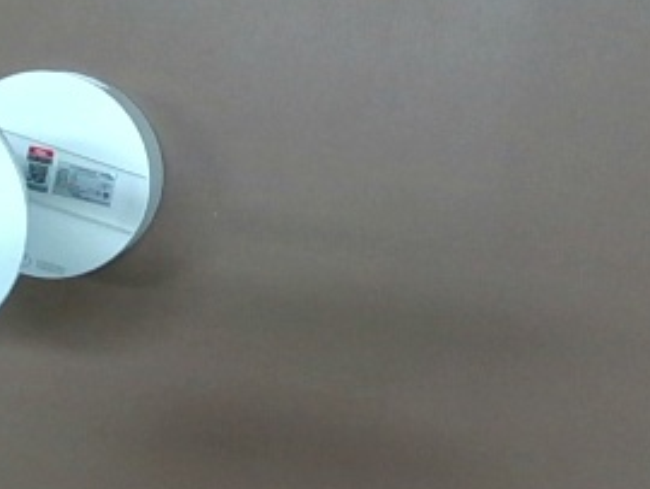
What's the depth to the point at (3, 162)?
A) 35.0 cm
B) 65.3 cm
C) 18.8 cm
A) 35.0 cm

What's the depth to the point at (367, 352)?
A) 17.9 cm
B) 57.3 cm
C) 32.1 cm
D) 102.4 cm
B) 57.3 cm

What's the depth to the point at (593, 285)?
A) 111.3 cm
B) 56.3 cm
B) 56.3 cm

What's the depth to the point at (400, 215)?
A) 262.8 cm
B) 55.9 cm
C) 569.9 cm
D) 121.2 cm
B) 55.9 cm

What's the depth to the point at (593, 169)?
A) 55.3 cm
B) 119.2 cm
A) 55.3 cm

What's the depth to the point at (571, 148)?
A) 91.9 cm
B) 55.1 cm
B) 55.1 cm

